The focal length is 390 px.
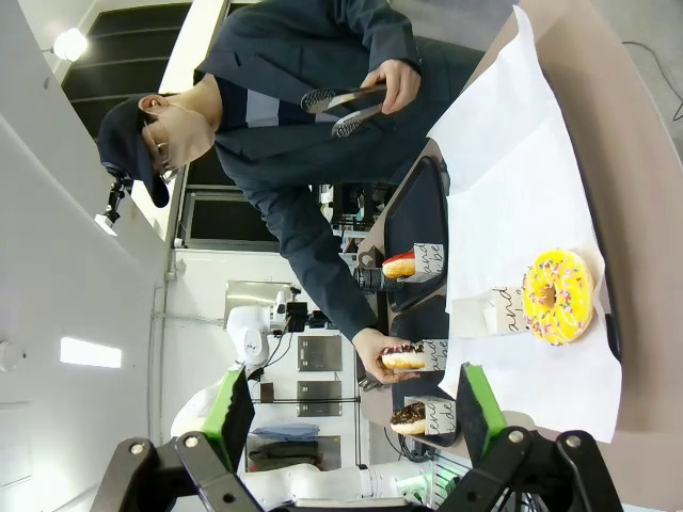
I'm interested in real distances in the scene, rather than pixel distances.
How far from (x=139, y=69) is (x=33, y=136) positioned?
227.0cm

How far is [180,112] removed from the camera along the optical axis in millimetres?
661

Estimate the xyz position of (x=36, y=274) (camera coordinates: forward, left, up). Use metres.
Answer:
(1.701, 1.726, -0.063)

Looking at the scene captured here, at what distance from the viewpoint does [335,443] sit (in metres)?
3.589

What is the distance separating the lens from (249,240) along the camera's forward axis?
404.4 centimetres

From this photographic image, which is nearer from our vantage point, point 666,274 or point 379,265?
point 666,274

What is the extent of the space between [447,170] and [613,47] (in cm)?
40.1

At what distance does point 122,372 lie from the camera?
267.3 cm

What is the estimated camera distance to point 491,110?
1.486 ft

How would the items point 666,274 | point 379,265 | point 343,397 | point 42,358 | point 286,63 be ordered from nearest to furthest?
1. point 666,274
2. point 286,63
3. point 379,265
4. point 42,358
5. point 343,397

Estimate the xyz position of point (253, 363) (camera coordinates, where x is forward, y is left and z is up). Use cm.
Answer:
(105.3, 25.2, -28.3)

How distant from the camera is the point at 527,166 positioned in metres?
0.403

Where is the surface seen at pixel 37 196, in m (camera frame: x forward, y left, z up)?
(1.680, 1.720, 0.377)

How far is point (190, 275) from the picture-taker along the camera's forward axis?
3811mm

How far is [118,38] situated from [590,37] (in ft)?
15.745

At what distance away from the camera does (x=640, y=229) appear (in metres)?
0.263

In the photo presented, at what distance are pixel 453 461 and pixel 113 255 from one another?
9.080ft

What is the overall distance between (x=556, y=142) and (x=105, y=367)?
9.871 feet

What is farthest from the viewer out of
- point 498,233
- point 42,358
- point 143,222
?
point 143,222

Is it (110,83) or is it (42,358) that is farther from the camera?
(110,83)

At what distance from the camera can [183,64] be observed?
11.201 ft

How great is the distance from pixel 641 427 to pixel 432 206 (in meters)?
0.548

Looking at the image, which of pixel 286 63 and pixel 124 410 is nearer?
pixel 286 63
